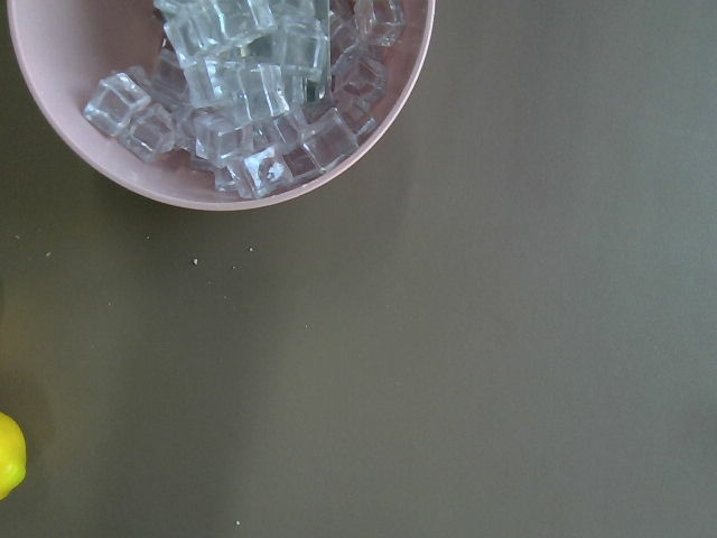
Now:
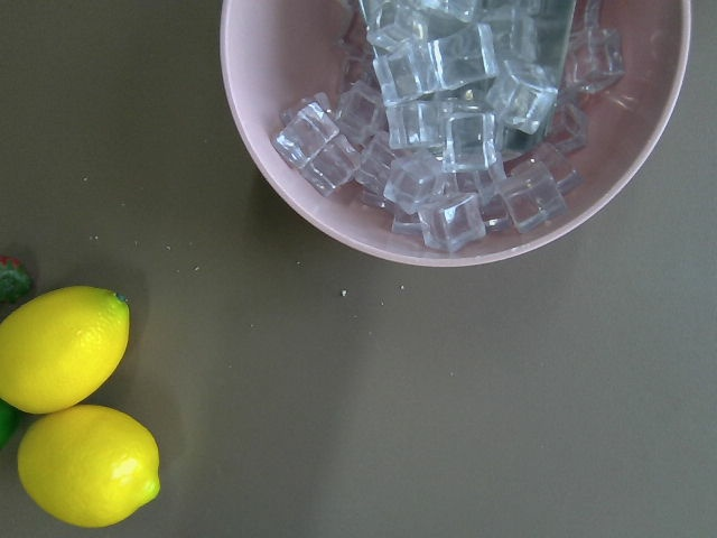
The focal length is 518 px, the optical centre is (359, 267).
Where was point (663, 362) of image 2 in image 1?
[495, 291]
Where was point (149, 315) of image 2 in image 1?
[5, 306]
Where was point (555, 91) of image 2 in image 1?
[327, 38]
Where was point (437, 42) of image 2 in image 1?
[215, 1]
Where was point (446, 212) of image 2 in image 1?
[246, 161]
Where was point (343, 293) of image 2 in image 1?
[195, 261]
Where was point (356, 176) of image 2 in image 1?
[179, 142]
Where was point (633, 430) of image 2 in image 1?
[476, 358]
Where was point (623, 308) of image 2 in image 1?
[454, 246]
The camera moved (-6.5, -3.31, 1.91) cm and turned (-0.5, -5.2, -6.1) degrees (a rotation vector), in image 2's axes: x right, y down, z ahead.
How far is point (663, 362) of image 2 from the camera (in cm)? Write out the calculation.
In image 1: (495, 291)
Lens distortion: small
Corrected for the turn = (495, 291) rotated by (0.5, 5.2, 6.1) degrees = (543, 304)
Parallax in x = 543 - 663 = -120 px
Pixels from centre = 543 - 359 = 184 px
Depth = (focal length * move right - pixels from centre * move ahead) / parallax = (518 * (-6.5) - 184 * 1.91) / (-120) = (-3367 - 351.44) / (-120) = -3718.44 / (-120) = 31.0 cm
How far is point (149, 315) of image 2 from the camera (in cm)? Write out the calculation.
In image 1: (5, 306)
Lens distortion: small
Corrected for the turn = (5, 306) rotated by (0.5, 5.2, 6.1) degrees = (68, 266)
Parallax in x = 68 - 149 = -81 px
Pixels from centre = 68 - 359 = -291 px
Depth = (focal length * move right - pixels from centre * move ahead) / parallax = (518 * (-6.5) - (-291) * 1.91) / (-81) = (-3367 - (-555.81)) / (-81) = -2811.19 / (-81) = 34.7 cm
